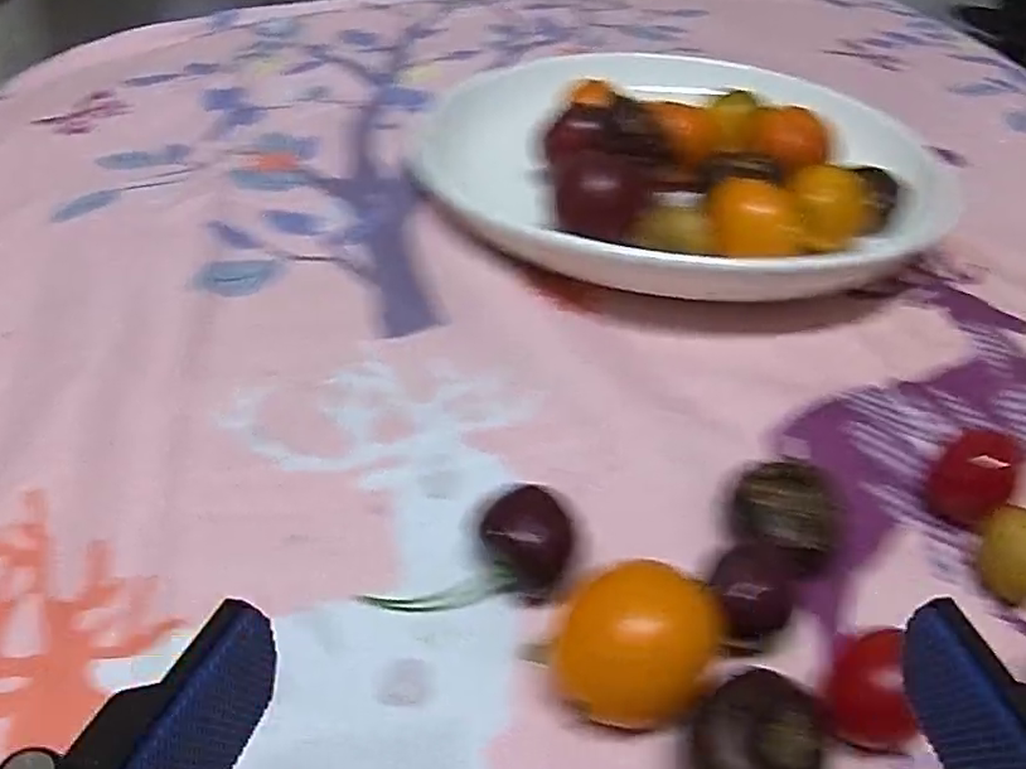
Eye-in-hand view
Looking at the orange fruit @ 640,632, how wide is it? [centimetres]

3.3 centimetres.

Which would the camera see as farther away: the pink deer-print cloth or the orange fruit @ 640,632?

The pink deer-print cloth.

